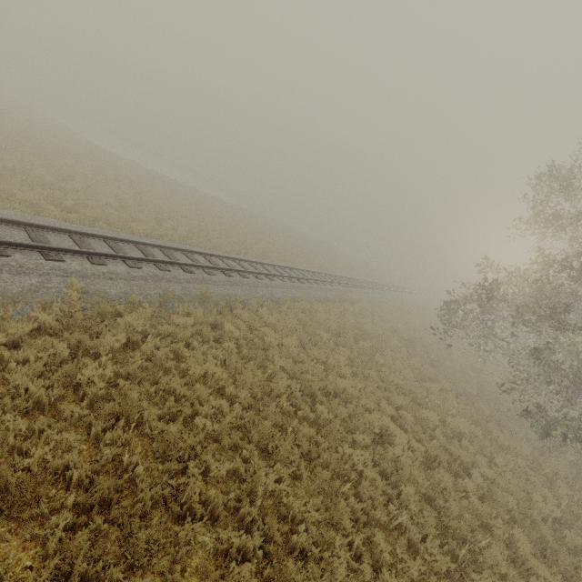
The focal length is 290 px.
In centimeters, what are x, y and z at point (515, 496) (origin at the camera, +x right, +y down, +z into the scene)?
(631, 580, 820)

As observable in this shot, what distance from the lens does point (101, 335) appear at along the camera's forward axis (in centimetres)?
648

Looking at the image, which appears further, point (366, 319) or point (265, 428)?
point (366, 319)

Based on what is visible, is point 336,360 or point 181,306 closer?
point 181,306

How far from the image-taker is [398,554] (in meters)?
5.16

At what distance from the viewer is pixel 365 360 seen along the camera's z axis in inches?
496

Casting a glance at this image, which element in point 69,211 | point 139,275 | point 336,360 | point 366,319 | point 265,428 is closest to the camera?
point 265,428

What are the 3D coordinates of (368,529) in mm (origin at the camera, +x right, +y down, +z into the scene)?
(1530, 4698, 5727)

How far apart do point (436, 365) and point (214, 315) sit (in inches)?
535

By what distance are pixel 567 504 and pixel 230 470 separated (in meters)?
10.8

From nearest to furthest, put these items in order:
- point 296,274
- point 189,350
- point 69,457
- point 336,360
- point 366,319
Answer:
point 69,457
point 189,350
point 336,360
point 366,319
point 296,274

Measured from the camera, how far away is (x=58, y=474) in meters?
4.09

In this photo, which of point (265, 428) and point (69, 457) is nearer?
point (69, 457)

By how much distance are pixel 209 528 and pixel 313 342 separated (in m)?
8.22

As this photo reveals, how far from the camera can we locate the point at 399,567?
16.1 feet

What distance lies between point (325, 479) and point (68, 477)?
443 cm

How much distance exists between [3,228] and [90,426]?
269 inches

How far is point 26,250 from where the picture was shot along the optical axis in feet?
25.0

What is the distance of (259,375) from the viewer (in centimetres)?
807

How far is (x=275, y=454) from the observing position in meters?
6.08

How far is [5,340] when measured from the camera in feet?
17.2

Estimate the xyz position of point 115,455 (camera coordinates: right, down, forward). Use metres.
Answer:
(-2.88, 2.69, 4.77)

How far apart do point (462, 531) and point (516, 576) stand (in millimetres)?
1229
